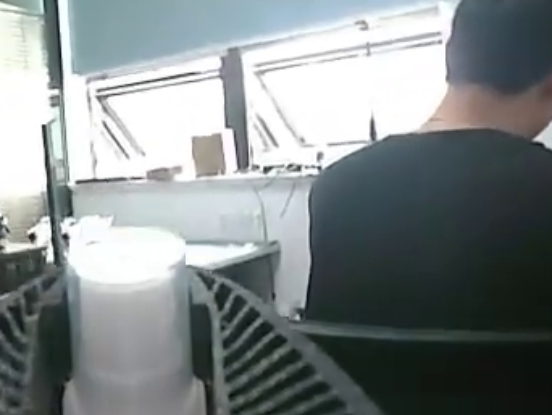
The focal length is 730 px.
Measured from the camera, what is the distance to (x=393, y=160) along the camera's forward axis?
95.6 cm

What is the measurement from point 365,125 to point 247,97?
516 millimetres

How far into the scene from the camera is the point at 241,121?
9.586 feet

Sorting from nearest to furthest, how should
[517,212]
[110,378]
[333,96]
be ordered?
[110,378] → [517,212] → [333,96]

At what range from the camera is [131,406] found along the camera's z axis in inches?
4.83

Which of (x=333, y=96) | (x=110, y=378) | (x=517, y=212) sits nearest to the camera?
(x=110, y=378)

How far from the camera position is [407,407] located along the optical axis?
805mm

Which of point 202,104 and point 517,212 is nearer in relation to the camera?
point 517,212

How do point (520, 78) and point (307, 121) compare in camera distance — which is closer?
point (520, 78)

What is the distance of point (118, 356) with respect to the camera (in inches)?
4.75

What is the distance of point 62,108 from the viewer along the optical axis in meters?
3.44

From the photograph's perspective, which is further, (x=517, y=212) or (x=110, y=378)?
(x=517, y=212)

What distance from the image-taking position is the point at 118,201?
10.880ft

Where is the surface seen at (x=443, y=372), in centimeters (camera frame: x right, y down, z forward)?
(16.7, 16.6, 79.1)

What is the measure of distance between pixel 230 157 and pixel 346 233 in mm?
2037

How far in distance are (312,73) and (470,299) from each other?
195.1 cm

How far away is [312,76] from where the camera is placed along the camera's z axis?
2.73 m

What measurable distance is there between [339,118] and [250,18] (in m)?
0.50

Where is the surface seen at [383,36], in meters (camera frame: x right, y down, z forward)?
(0.366, -0.587, 2.550)

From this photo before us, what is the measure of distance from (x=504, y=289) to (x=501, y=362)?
0.356ft

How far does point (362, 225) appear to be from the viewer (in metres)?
0.95

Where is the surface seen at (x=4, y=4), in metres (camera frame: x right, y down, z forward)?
(-1.263, -0.948, 3.242)

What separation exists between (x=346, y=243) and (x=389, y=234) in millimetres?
62
